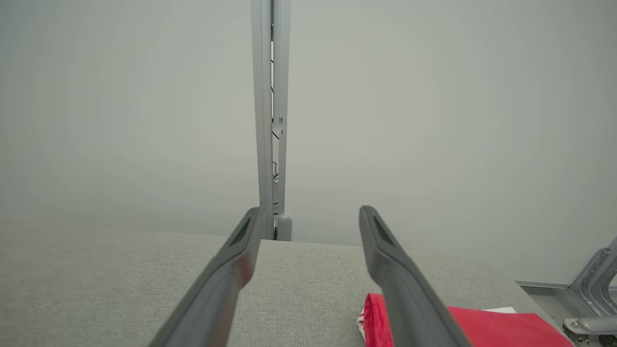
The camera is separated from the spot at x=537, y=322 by 8.6 inches.
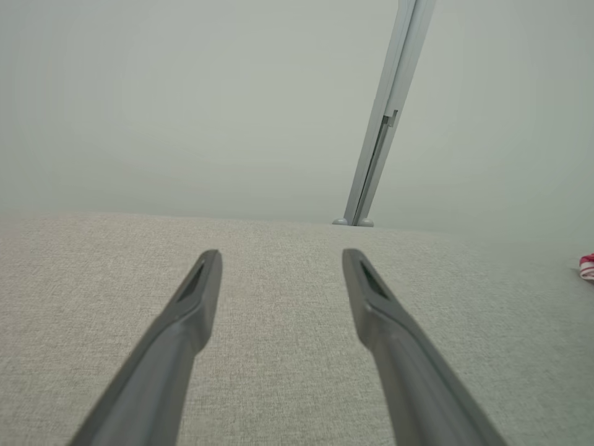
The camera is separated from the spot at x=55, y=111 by 21.9 inches.
